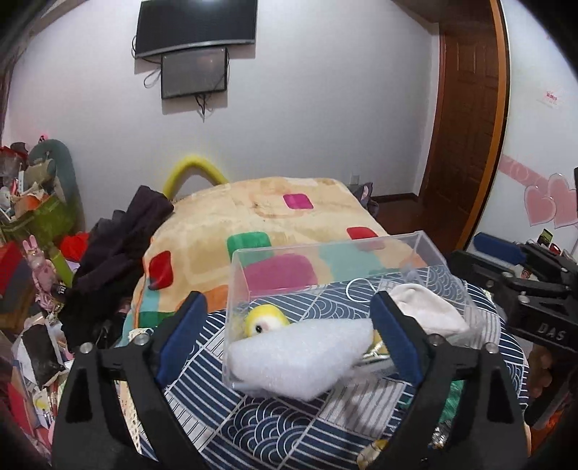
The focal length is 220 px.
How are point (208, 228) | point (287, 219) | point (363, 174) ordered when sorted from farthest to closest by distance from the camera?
point (363, 174) > point (287, 219) > point (208, 228)

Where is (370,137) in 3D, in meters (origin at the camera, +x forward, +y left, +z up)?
(1.642, -0.672, 0.795)

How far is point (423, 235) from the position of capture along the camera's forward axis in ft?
0.874

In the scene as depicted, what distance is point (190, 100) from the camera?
3.529 ft

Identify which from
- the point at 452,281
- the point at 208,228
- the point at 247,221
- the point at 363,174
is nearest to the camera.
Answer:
the point at 452,281

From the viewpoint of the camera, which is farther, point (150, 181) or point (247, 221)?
point (150, 181)

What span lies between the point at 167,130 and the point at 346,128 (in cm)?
127.7

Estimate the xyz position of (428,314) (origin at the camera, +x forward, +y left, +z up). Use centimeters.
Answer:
(19.7, -15.2, -8.8)

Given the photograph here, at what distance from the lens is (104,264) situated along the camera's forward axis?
48.8 cm

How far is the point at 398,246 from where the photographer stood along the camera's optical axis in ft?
0.917

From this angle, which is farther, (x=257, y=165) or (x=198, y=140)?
(x=257, y=165)

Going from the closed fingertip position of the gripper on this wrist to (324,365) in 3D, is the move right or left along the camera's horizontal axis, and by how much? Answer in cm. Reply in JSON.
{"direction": "right", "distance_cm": 2.2}

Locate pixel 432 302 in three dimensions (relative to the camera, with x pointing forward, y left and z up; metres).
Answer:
(0.210, -0.165, -0.080)

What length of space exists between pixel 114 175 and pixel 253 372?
158.4cm

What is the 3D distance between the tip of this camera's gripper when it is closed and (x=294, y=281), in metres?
0.165

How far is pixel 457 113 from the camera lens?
52.47 inches

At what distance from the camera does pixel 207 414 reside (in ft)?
0.530

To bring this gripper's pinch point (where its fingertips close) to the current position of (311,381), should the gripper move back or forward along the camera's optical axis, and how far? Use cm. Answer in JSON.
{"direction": "back", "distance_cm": 2.0}

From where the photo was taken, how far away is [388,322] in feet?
0.282

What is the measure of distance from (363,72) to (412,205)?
140.6cm

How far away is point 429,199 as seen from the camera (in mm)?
1944

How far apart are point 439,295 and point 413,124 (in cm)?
208.9

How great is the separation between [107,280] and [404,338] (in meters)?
0.686

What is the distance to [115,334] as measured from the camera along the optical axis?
42.3cm

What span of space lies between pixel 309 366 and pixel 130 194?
1.603m

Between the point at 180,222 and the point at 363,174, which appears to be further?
the point at 363,174

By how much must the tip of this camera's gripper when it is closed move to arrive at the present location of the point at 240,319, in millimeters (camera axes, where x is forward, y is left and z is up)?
(84, 51, -54)
